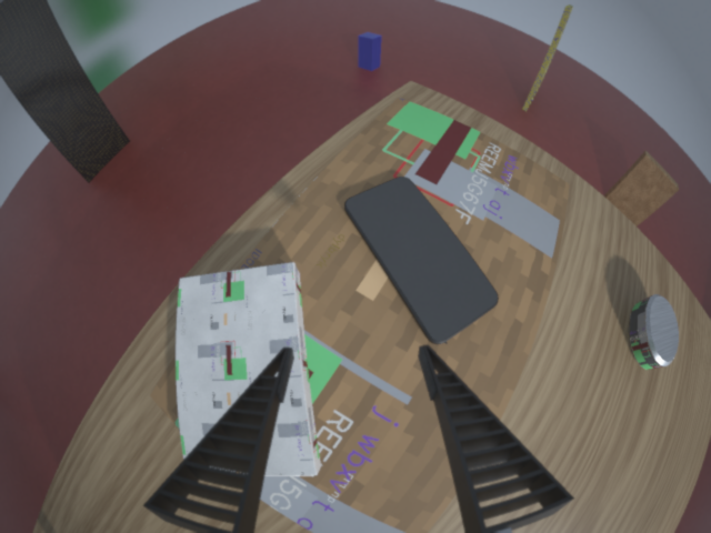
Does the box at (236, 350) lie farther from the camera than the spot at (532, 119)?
no
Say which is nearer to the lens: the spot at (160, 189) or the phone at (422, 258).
the phone at (422, 258)
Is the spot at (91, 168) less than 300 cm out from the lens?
yes
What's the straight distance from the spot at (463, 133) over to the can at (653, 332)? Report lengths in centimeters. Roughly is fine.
33 cm
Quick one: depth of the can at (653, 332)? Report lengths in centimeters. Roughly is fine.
17 cm
